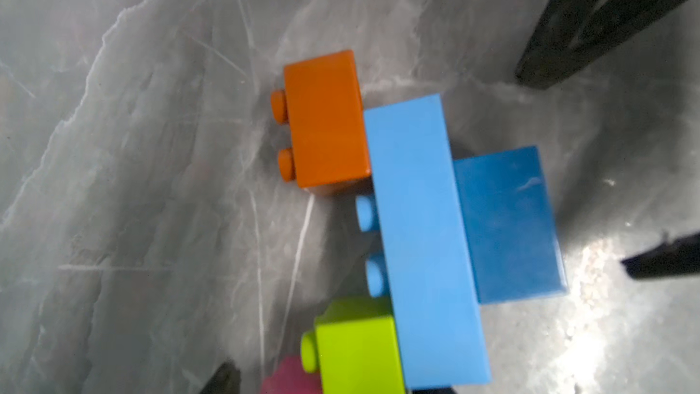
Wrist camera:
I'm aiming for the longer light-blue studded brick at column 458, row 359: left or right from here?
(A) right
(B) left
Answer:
A
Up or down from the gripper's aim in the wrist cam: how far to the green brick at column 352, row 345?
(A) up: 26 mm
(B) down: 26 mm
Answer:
A
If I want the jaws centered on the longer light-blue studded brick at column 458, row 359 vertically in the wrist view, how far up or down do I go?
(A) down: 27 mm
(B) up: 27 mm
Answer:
B
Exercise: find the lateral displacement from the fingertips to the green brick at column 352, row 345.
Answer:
Right: 4 mm
